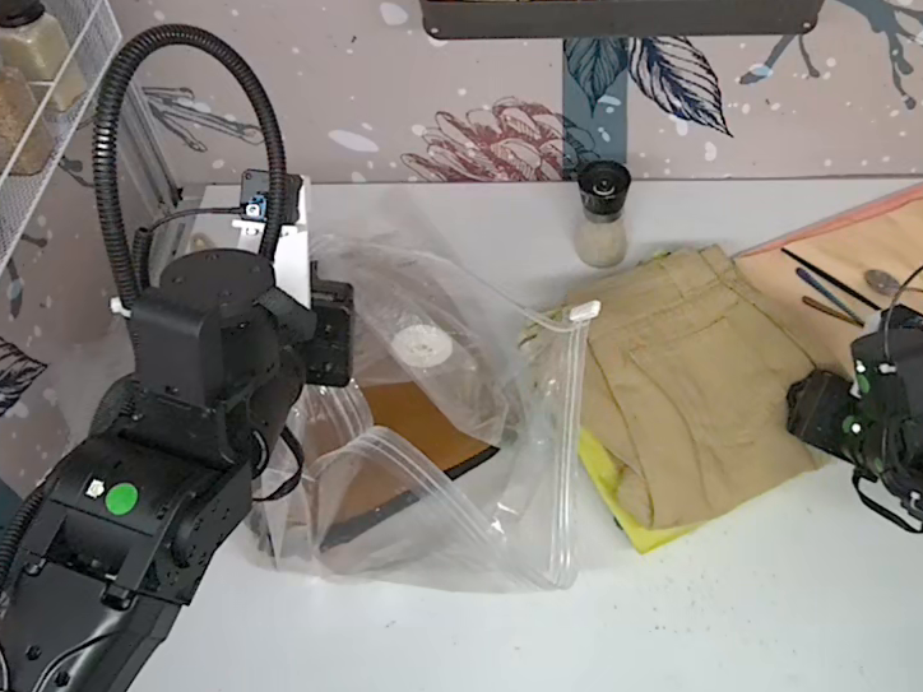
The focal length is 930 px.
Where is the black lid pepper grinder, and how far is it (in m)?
(603, 182), 1.078 m
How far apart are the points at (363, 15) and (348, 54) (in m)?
0.06
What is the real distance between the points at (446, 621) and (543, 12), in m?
0.59
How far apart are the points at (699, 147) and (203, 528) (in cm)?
92.7
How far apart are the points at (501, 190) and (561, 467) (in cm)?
48.0
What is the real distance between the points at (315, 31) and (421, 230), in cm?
27.5
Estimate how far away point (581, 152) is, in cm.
125.4
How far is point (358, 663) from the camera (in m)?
0.85
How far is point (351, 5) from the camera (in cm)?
109.7
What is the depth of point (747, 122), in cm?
123.7
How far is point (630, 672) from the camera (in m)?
0.84
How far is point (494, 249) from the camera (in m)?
1.16
